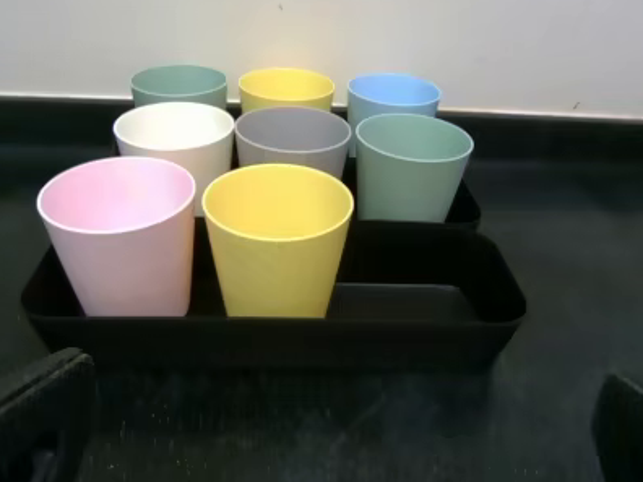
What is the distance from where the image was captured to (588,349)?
1.038 feet

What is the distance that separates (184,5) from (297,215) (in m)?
0.258

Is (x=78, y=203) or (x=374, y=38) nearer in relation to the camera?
(x=78, y=203)

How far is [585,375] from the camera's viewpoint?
0.981 feet

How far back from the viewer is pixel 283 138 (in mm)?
381

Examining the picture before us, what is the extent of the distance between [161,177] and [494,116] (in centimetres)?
33.1

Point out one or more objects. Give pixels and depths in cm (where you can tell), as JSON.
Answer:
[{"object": "green cup", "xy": [414, 164], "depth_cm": 32.6}, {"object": "yellow cup", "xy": [278, 237]}, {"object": "black tray", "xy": [273, 327], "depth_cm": 26.2}]

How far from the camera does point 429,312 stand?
1.106 feet

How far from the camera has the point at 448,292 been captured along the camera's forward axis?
0.351 m

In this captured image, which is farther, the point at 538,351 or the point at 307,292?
the point at 538,351

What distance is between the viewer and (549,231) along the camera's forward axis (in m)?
0.419

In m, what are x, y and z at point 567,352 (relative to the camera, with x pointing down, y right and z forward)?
(0.066, 0.146, 0.313)

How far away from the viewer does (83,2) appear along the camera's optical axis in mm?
437

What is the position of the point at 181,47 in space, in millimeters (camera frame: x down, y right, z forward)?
(-171, -124, 461)

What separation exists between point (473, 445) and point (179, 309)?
6.77 inches

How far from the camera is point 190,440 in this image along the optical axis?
25.1 cm

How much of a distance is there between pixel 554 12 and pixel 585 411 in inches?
13.13

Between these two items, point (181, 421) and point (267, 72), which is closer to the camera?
point (181, 421)
